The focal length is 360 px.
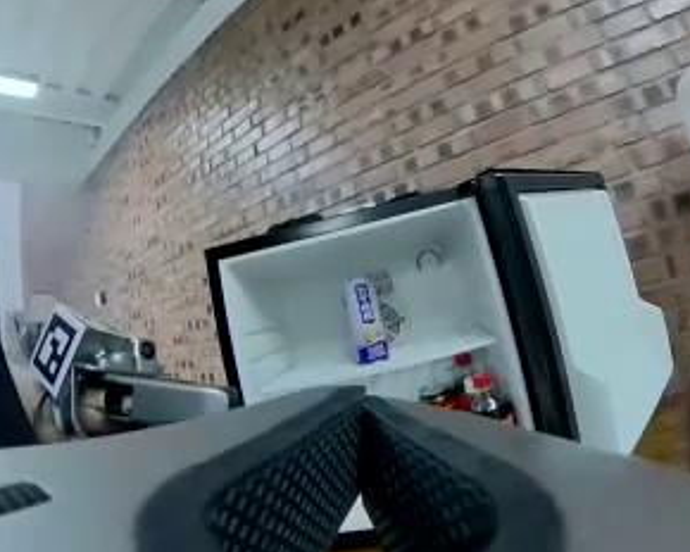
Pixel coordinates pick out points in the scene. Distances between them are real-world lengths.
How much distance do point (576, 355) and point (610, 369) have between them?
0.08m

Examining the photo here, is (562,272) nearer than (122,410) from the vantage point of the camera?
No

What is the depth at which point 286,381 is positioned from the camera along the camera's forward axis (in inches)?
22.44

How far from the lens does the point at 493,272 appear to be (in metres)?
0.46

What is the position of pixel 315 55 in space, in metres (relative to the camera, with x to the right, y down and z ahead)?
(-0.114, -0.758, 1.095)

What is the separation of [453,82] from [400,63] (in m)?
0.18

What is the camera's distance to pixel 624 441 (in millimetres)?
381

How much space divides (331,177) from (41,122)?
283.3 cm

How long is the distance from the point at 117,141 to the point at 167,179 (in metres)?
0.93

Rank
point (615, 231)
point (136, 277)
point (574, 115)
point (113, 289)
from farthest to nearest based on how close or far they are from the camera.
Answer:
point (113, 289) → point (136, 277) → point (574, 115) → point (615, 231)

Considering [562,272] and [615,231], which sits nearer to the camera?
[562,272]

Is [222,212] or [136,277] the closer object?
[222,212]

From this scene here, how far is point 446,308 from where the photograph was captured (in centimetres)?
66.1

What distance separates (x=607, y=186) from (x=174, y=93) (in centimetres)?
199.4

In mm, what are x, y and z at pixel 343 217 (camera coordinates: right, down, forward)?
(-2, -82, 500)

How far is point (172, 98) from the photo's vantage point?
170.6 cm

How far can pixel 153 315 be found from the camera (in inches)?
76.64

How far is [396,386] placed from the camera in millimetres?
669

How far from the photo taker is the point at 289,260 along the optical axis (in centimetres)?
56.0

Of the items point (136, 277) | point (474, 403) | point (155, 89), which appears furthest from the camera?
point (136, 277)

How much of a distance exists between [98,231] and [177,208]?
133.2 cm

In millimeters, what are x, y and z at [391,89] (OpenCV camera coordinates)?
(132, -540, 940)

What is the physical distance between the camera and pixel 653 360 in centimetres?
50.5
